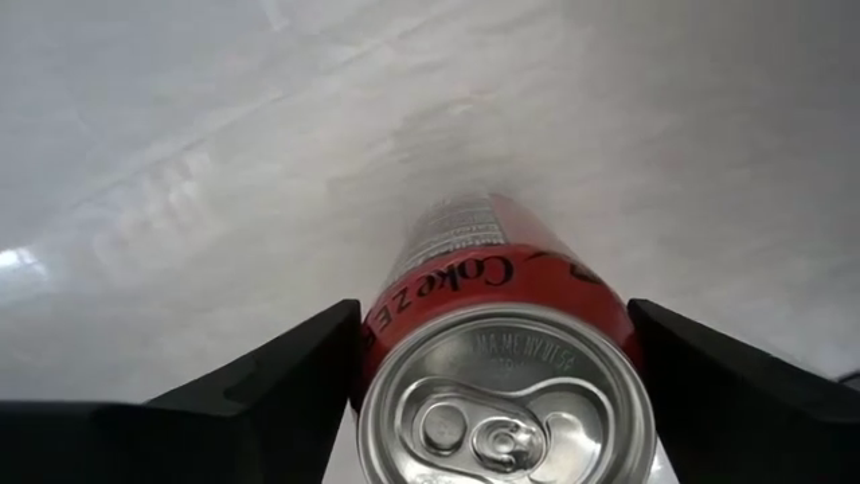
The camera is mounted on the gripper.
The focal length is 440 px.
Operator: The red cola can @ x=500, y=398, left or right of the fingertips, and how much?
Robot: About 0.002 metres to the right, I think.
